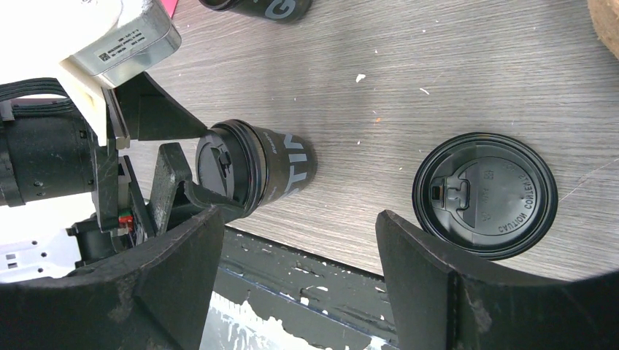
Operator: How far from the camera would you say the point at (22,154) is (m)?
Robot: Roughly 0.163 meters.
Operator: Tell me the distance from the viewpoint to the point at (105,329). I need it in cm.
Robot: Roughly 6.2 centimeters.
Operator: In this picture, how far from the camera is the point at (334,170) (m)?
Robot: About 0.334 meters from the camera.
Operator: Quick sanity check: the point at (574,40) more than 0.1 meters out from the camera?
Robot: Yes
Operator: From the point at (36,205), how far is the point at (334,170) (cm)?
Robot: They're about 67.3 centimeters apart.
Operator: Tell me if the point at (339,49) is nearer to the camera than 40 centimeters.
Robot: Yes
